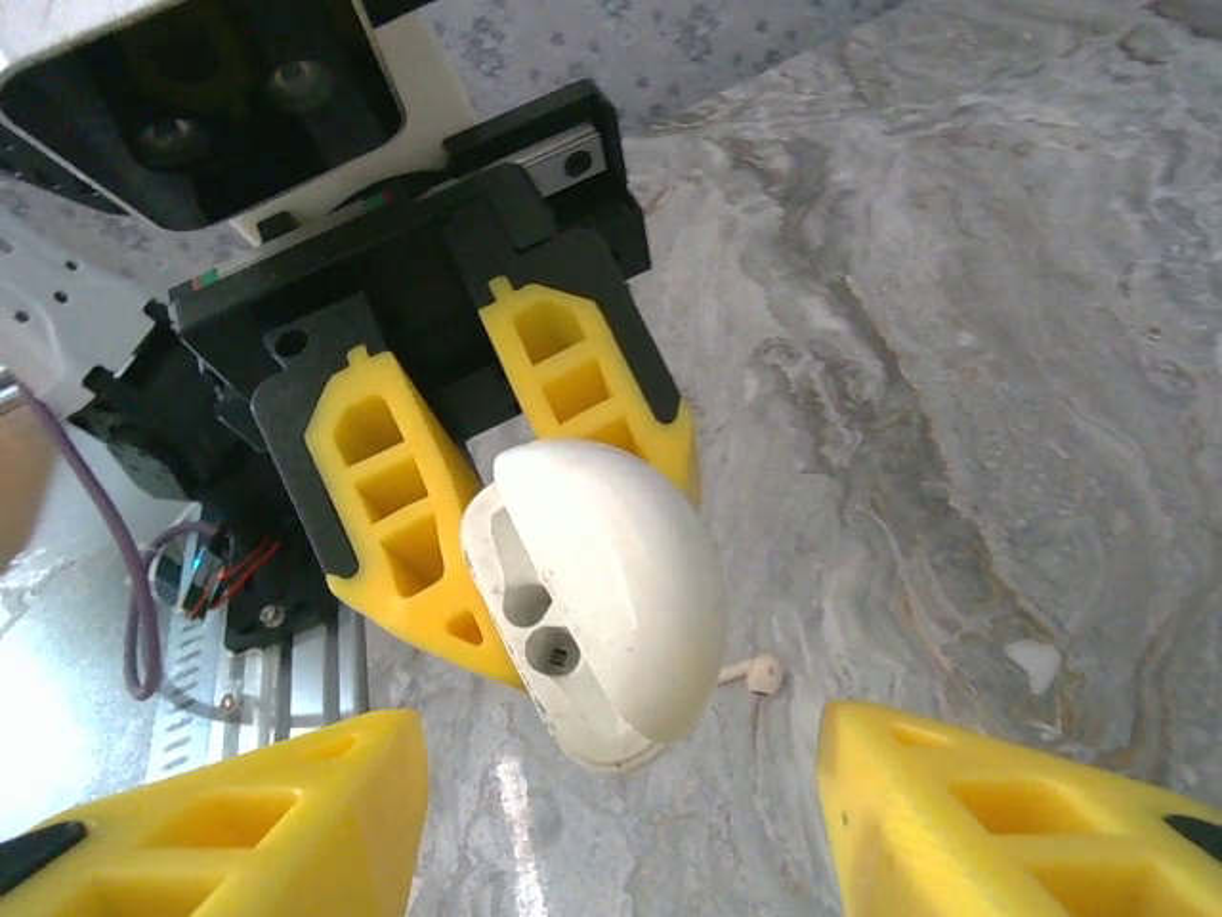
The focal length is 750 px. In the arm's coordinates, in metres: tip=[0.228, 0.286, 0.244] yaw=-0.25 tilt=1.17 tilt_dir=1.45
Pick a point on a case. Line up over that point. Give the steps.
Case: pixel (611, 593)
Going straight down, the gripper lands at: (622, 741)
Gap right in the image ≈ 0.003 m
Gap up in the image ≈ 0.012 m
Image right, in the arm's axes = (cos(yaw), sin(yaw)) = (cos(-0.25), sin(-0.25)) = (0.969, -0.247)
Image up, in the arm's axes = (-sin(yaw), cos(yaw)) = (0.247, 0.969)
Move = gap right * image right + gap up * image up = 0.003 * (0.969, -0.247) + 0.012 * (0.247, 0.969) = (0.006, 0.011) m
Goal = tip + move = (0.228, 0.286) + (0.006, 0.011) = (0.234, 0.297) m
Distance to move = sqrt(0.006^2 + 0.011^2) = 0.013 m
Lined up already (within 0.02 m)? 0.013 < 0.02, so yes
